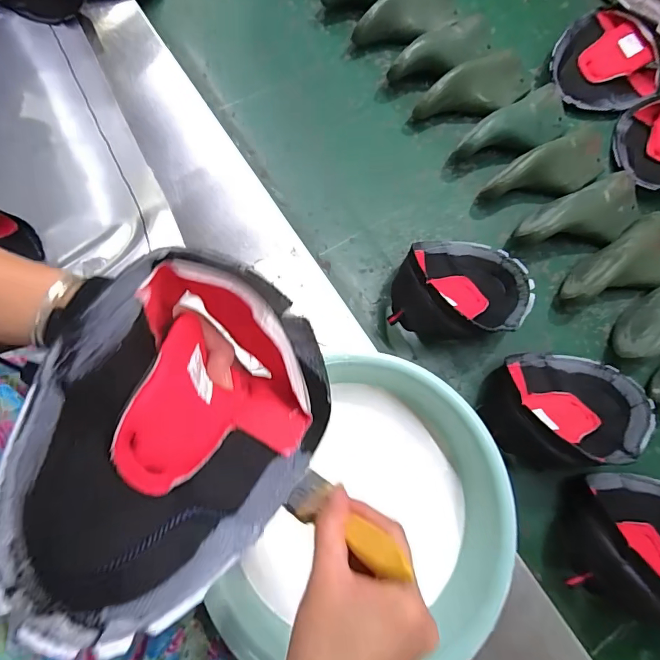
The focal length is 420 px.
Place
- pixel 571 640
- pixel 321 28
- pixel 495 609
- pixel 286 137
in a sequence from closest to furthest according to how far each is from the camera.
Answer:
pixel 495 609 < pixel 571 640 < pixel 286 137 < pixel 321 28

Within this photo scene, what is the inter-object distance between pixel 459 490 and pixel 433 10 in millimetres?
767

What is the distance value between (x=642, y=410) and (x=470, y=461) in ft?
0.910

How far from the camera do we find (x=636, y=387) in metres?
0.597

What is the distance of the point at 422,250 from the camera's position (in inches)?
24.17

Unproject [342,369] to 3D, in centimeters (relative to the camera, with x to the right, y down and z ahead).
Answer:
(1.4, 4.3, 47.6)

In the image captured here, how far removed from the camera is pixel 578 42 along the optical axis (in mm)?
732

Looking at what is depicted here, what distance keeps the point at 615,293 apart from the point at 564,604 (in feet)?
1.444

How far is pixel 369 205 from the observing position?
66.5cm

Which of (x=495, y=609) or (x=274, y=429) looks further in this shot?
(x=495, y=609)

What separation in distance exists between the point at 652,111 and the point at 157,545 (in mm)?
937

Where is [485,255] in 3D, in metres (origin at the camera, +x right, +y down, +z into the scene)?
(0.234, -0.114, 0.642)

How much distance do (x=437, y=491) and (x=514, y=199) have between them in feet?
1.541

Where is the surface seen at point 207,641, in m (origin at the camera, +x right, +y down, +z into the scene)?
(-0.114, 0.288, 0.407)

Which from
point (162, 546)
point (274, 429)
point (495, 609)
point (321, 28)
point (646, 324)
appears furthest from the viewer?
point (321, 28)

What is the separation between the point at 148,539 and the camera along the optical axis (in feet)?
0.814

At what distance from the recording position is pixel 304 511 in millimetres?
309

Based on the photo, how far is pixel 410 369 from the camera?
0.462m

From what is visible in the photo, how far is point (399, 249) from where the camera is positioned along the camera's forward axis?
2.127ft

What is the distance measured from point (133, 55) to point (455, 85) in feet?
1.683

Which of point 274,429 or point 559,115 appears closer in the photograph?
point 274,429

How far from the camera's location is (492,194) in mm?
644
